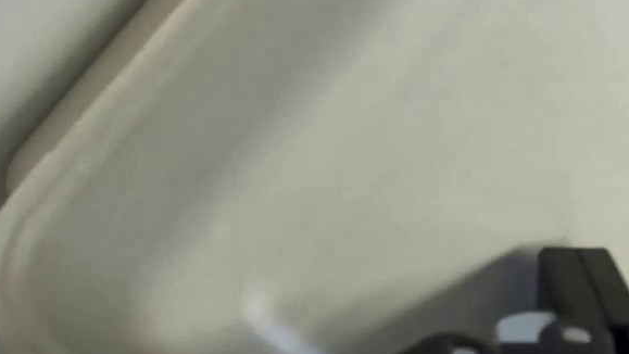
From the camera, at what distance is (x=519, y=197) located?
0.162 metres

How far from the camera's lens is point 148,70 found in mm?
164

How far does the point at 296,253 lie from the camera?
0.507 feet

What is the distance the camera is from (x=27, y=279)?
0.163 meters

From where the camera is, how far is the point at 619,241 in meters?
0.167

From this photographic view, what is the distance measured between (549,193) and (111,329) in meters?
0.091

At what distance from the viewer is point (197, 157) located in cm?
15.5

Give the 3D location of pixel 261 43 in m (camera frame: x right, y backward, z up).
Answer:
(-0.010, -0.157, 0.025)

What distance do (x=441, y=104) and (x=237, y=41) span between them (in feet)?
0.136

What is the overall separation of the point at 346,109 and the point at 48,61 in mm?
87

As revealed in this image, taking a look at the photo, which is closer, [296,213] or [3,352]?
[296,213]

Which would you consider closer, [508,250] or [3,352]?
[508,250]

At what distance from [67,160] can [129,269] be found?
0.027 meters

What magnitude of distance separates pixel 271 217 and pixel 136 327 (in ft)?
0.105

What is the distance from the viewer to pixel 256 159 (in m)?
0.152

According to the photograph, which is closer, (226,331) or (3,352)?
(226,331)

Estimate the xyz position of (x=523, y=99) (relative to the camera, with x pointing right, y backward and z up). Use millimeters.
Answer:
(43, -160, 16)

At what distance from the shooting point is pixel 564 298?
137mm

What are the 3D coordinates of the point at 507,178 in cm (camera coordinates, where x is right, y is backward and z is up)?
(4.0, -16.1, 0.0)

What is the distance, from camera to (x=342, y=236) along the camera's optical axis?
15.6 centimetres

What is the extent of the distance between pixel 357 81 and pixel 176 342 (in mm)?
59
